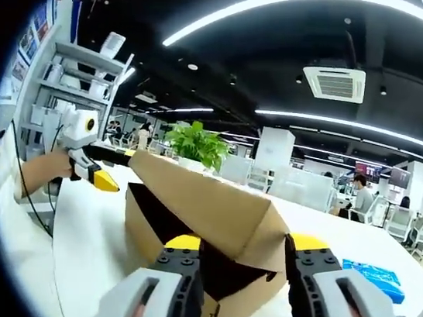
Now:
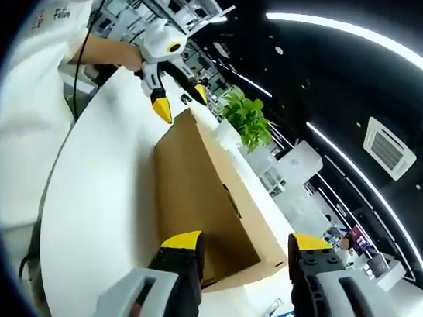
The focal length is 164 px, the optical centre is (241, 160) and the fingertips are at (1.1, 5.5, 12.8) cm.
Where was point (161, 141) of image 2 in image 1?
[126, 213]
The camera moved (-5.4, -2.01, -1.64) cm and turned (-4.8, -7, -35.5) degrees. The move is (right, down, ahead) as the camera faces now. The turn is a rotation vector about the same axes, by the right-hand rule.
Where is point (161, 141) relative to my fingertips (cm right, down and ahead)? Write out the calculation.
In image 1: (126, 213)
Lens distortion: too large to triangulate
Depth ≈ 29.6 cm
Right of the camera ≈ -15.9 cm
Down from the camera ≈ -3.9 cm
Offset = (right, down, depth) - fingertips = (-15.9, -3.9, 29.6) - (1.1, 5.5, 12.8) = (-17.0, -9.4, 16.8) cm
Is that point where the fingertips would close? no
